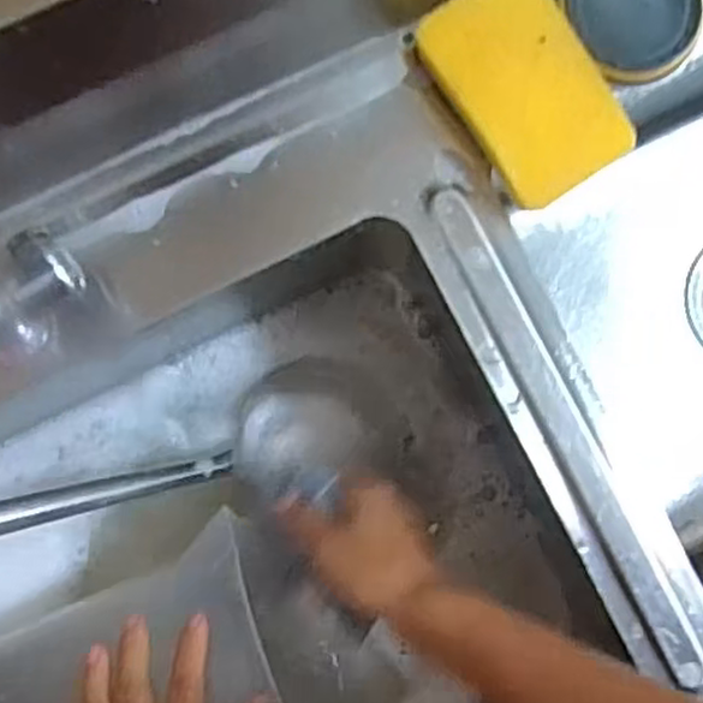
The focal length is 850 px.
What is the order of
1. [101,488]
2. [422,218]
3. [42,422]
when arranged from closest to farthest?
1. [422,218]
2. [101,488]
3. [42,422]

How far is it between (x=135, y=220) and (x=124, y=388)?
0.186 meters

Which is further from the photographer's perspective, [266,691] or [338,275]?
[338,275]

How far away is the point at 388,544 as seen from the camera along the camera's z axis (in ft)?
1.462

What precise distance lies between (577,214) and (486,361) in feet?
0.809

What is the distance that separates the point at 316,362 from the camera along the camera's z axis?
0.612m

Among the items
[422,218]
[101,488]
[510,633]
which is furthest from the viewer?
[101,488]

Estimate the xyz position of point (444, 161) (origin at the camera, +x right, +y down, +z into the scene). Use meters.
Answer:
(0.052, -0.102, 0.458)

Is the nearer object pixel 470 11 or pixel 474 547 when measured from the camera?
pixel 470 11

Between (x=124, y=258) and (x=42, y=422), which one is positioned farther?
(x=42, y=422)

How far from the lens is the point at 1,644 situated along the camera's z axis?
22.35 inches

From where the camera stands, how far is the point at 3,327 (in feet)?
1.370

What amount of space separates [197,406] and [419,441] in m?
0.158

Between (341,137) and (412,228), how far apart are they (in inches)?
2.42

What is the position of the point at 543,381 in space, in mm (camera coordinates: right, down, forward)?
(103, 16, 444)

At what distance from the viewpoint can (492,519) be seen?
0.592m

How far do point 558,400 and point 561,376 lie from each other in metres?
0.013

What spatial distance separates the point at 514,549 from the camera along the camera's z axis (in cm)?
58.9

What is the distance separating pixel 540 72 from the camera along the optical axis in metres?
0.428

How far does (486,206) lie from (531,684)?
242 mm

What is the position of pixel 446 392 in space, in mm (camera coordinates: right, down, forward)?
(70, 29, 605)

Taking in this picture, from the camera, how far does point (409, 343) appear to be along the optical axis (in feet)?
2.010

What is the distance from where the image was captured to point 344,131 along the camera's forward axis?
45.9 centimetres
